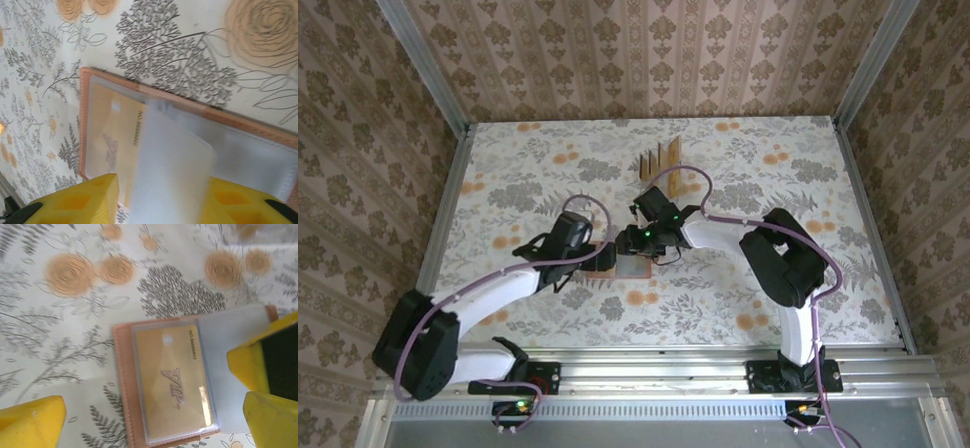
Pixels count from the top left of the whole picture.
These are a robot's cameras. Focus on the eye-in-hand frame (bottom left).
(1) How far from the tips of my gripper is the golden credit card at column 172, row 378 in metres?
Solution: 0.066
